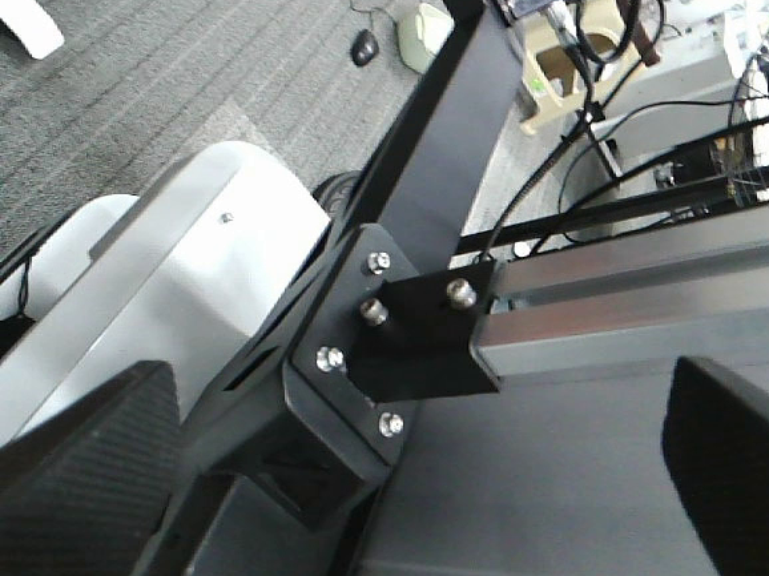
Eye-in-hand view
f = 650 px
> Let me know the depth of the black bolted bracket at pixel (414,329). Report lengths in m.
0.237 meters.
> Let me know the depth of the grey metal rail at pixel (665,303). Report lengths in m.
0.184 meters.
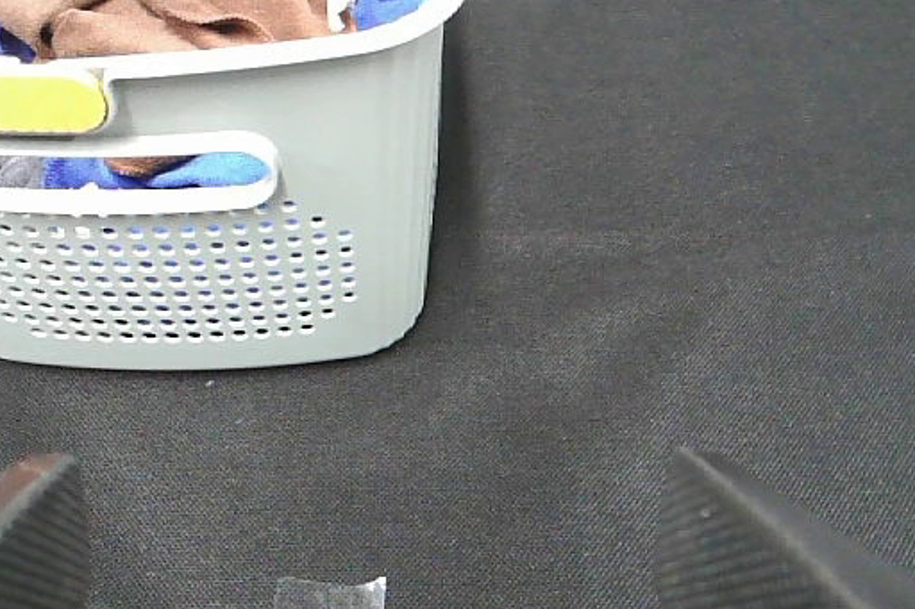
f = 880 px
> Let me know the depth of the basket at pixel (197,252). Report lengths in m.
0.356 meters.
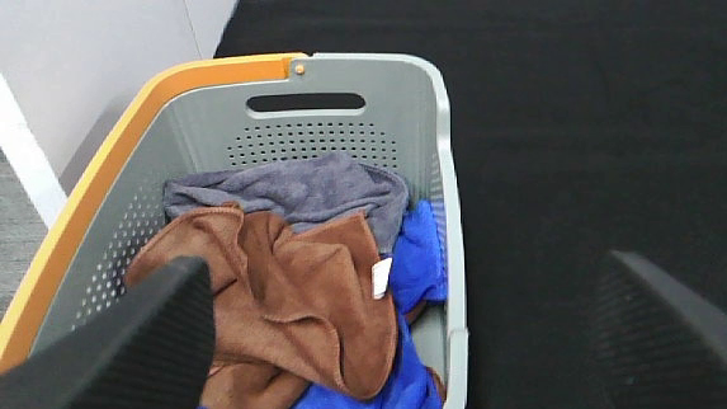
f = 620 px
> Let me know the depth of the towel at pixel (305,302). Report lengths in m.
0.476 meters.
